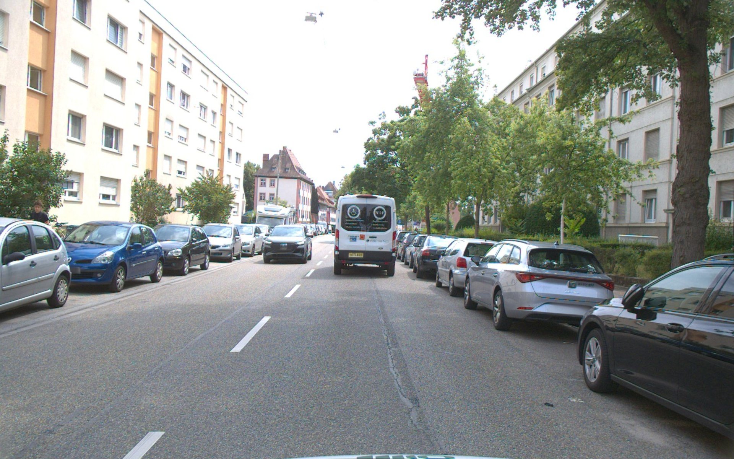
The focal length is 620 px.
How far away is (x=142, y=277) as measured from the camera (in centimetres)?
1511

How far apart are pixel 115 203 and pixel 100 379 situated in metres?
31.6

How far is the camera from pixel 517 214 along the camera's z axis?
128 ft

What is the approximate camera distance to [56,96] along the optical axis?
2821cm

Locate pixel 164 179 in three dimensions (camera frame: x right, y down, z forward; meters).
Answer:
(-16.46, -3.49, 48.71)

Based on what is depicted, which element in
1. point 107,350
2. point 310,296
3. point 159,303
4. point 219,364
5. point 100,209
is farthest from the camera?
point 100,209

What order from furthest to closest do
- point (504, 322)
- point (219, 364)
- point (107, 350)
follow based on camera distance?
point (504, 322) → point (107, 350) → point (219, 364)

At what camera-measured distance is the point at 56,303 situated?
10958mm

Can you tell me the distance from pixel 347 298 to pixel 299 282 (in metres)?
4.56

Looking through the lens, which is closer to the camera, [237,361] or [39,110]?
[237,361]

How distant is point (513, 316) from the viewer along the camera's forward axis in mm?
9415

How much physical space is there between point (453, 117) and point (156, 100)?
2460 centimetres

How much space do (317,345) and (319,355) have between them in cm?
76

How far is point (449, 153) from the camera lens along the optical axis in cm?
3984

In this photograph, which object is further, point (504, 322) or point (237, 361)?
point (504, 322)

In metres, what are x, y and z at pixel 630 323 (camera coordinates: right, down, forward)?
(2.42, 0.87, 5.78)

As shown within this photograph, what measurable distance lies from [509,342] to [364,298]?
5.08m

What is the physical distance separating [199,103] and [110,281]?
1816 inches

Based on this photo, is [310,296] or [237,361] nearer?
[237,361]

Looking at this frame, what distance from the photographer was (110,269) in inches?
527

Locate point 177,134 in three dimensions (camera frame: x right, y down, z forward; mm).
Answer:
(-16249, -7219, 51311)

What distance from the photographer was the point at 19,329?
9.07m

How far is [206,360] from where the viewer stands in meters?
7.04
